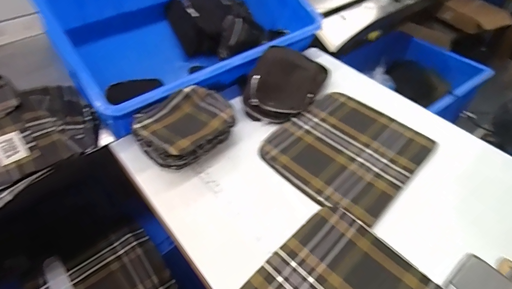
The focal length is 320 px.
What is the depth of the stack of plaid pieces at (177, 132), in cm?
56.0
